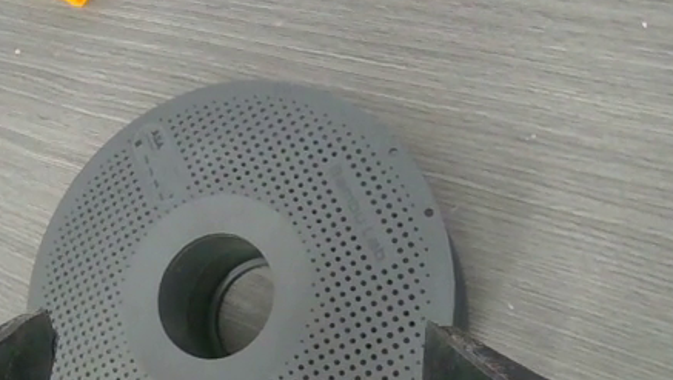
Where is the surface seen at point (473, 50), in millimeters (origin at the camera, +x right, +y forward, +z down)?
(67, 357, -69)

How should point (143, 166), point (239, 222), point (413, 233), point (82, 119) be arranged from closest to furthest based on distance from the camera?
point (413, 233), point (239, 222), point (143, 166), point (82, 119)

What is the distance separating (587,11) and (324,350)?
212 mm

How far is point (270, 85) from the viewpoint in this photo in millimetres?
303

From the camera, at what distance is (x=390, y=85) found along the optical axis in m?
0.364

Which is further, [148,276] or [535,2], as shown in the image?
[535,2]

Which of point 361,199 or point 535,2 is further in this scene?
point 535,2

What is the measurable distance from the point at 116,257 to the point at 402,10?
0.661 feet

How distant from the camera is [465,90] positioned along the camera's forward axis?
351 mm

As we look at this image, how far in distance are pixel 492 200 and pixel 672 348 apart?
0.097 m

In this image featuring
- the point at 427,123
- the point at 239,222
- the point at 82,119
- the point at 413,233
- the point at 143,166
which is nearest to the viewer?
the point at 413,233

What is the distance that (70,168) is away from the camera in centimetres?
40.5

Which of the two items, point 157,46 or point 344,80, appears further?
point 157,46

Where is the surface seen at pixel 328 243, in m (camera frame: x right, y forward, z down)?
(-0.004, 0.271, 0.022)

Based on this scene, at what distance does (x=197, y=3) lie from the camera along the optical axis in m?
0.418

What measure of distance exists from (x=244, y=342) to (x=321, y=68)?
0.511 ft

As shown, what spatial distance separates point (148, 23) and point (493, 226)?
0.250 m

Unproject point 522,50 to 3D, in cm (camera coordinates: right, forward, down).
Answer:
(8.9, 35.0, -6.7)

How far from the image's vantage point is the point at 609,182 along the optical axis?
1.041 ft

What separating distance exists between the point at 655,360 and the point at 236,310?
0.192 metres

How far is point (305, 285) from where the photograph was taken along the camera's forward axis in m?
0.268

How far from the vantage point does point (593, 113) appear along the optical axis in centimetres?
33.0

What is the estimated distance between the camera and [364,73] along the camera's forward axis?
37.0 centimetres
